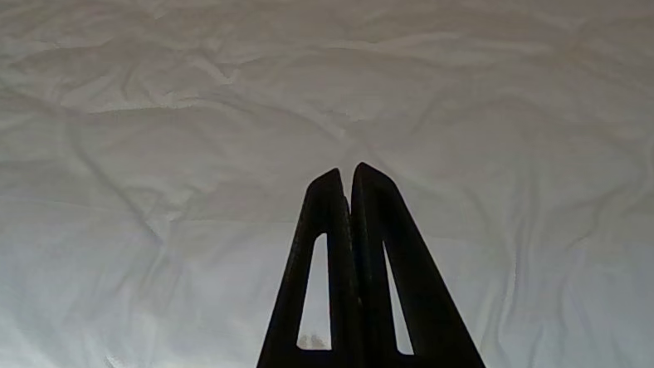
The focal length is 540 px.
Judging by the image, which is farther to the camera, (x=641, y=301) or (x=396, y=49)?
(x=396, y=49)

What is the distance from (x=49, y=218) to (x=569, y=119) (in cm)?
53.8

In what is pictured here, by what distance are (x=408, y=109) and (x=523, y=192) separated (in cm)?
16.5

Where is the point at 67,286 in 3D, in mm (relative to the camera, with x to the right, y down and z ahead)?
(-212, 83, 425)

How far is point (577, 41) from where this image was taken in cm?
74.0

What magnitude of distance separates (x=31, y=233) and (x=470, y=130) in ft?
1.446

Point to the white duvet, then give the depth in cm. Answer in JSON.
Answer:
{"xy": [100, 112], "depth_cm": 60.2}

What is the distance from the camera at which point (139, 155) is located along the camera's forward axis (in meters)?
0.541

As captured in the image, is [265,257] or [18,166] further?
[18,166]

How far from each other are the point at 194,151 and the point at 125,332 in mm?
208

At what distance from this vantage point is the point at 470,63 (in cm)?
69.3

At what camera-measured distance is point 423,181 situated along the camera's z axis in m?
0.514

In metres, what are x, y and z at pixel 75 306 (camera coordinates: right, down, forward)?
(-0.201, 0.098, 0.415)

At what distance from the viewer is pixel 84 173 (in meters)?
0.519

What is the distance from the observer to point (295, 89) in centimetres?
64.2

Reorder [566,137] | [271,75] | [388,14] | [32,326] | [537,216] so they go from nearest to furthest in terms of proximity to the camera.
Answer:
1. [32,326]
2. [537,216]
3. [566,137]
4. [271,75]
5. [388,14]

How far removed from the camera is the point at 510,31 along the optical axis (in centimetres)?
76.2

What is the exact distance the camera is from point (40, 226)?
1.525 ft
